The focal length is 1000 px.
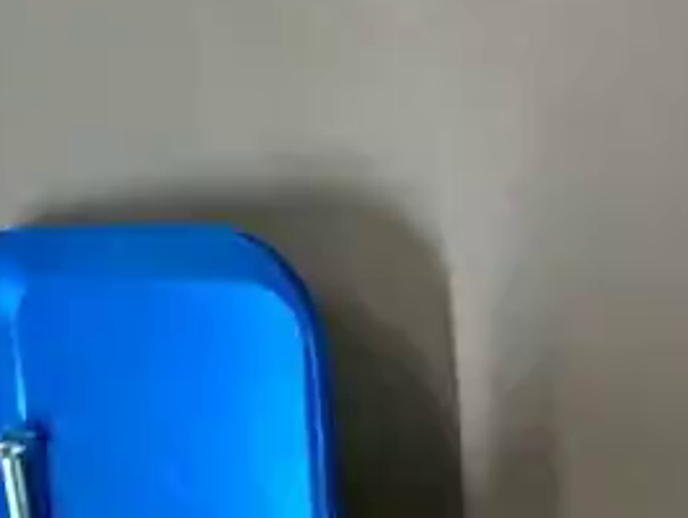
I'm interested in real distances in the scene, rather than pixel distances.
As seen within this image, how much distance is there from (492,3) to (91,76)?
0.075 metres

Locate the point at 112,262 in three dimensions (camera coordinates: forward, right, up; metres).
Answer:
(0.171, -0.039, -0.001)

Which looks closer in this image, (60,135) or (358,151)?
(358,151)

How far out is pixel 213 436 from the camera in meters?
0.171

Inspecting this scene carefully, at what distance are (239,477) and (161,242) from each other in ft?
0.136

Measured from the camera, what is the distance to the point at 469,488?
0.528 feet

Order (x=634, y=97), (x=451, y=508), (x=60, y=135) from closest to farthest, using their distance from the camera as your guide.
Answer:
(x=634, y=97)
(x=451, y=508)
(x=60, y=135)

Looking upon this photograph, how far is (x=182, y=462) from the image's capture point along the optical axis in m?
0.174

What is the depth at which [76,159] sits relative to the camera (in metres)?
0.185

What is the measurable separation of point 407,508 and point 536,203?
0.056 m

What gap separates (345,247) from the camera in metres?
0.164

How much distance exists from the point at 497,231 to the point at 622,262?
0.064 ft

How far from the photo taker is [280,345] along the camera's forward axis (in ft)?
0.533

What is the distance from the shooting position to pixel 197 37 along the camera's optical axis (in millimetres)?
171

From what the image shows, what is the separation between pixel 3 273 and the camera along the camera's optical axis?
0.180 metres

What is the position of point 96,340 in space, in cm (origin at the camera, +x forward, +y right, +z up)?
(17.6, -4.2, -1.4)

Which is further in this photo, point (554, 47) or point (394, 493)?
point (394, 493)
